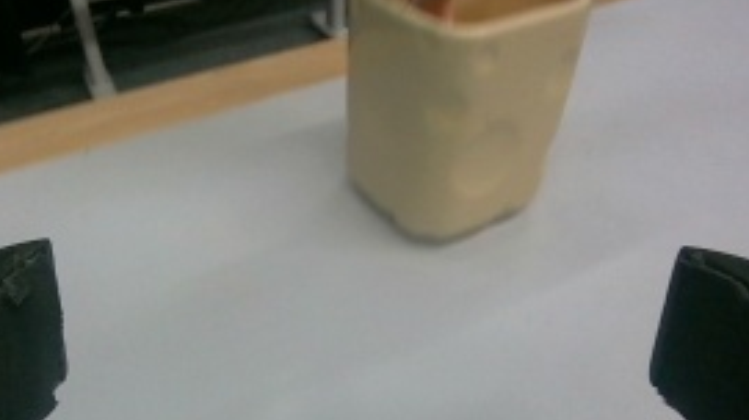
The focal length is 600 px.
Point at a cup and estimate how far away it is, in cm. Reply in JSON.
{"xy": [457, 81], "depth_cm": 23.1}
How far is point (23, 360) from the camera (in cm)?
7.6
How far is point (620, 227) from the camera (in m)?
0.301
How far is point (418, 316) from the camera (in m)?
0.262
